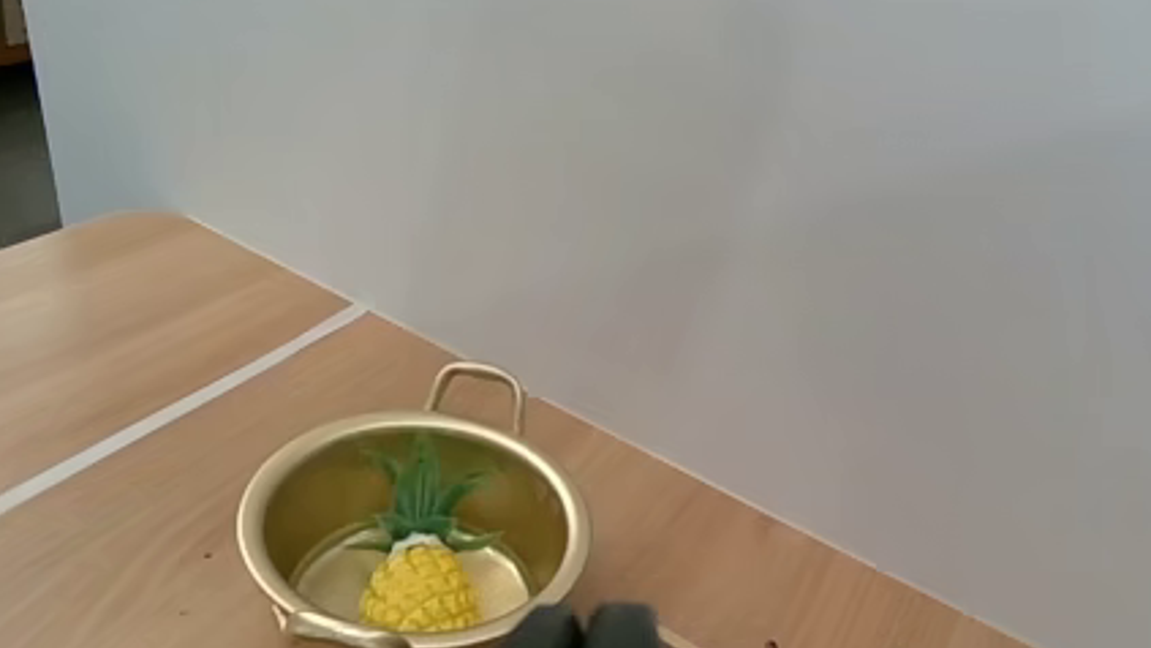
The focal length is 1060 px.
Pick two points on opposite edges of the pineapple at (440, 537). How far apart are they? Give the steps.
Actual size: about 6.1 cm
Edges: (378, 529), (488, 544)
Size in pixels = sqrt((488 - 378)^2 + (544 - 529)^2) = 111 px
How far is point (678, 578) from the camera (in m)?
0.621
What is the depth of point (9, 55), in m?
2.357
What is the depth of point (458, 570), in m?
0.512
